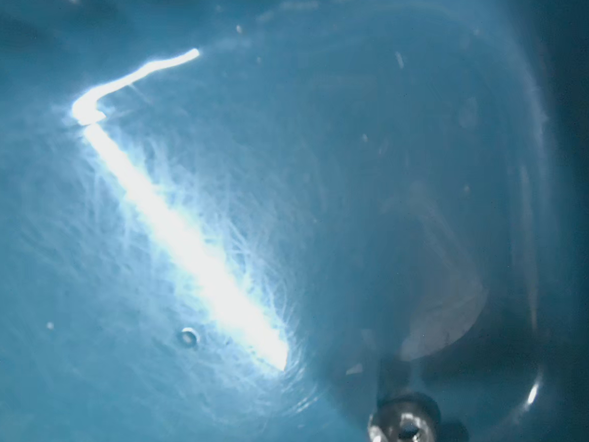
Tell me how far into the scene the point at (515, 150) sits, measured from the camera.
8.1cm
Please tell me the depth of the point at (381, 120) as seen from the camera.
8.5cm
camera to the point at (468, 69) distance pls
7.8cm
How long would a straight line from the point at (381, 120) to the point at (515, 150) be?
3.6cm
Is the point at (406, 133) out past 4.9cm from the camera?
yes
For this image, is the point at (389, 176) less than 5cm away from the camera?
no
